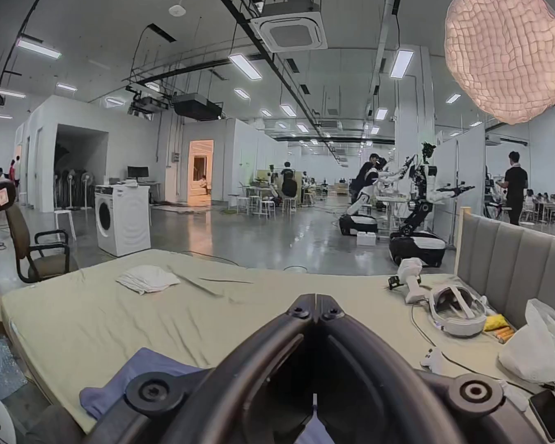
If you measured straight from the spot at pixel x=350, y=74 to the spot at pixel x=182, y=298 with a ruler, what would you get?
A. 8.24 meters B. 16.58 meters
A
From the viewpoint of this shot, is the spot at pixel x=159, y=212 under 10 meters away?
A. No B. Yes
B
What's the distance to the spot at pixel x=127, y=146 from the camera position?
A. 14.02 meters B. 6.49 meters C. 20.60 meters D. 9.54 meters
B
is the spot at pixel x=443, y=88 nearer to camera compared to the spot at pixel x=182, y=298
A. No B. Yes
A
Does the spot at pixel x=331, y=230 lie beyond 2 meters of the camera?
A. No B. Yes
B
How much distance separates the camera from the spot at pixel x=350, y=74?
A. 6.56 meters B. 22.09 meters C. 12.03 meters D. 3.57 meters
A
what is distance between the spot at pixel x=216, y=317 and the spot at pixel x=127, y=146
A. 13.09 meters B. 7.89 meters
B
